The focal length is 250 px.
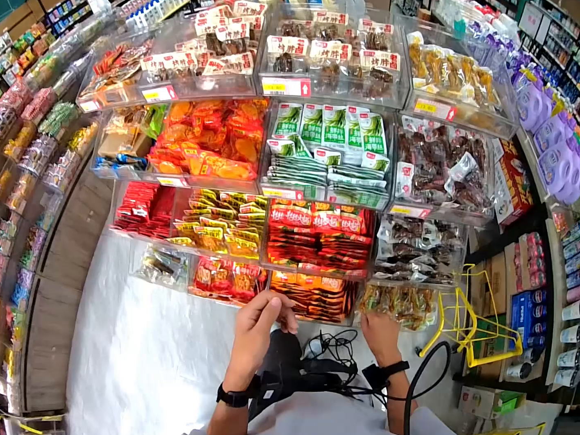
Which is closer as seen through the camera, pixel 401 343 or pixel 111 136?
pixel 111 136

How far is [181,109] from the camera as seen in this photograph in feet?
1.960

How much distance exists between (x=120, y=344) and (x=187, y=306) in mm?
703

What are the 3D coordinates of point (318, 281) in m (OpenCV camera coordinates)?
(0.095, 0.211, 0.808)

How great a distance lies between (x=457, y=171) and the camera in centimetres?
50.9

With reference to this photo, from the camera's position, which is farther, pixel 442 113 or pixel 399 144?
pixel 399 144

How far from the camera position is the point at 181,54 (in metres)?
0.417

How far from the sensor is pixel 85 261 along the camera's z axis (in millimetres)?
1634

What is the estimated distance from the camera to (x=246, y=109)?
0.575m

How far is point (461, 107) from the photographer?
416 mm

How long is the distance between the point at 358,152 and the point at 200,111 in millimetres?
412

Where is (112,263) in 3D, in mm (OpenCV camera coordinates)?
(-1444, 386, 1676)

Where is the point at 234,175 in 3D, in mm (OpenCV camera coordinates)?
(-127, -98, 567)

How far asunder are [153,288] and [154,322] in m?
0.249

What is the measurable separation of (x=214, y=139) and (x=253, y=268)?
472 mm

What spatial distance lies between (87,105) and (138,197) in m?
0.404

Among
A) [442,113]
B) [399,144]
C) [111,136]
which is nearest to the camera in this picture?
[442,113]

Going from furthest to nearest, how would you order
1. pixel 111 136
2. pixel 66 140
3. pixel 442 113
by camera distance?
pixel 66 140 → pixel 111 136 → pixel 442 113

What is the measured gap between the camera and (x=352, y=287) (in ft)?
2.630

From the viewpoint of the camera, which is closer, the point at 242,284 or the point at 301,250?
the point at 301,250

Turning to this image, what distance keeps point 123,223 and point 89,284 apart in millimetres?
1499

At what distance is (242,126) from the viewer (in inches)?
23.45

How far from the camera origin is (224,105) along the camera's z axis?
0.589 metres
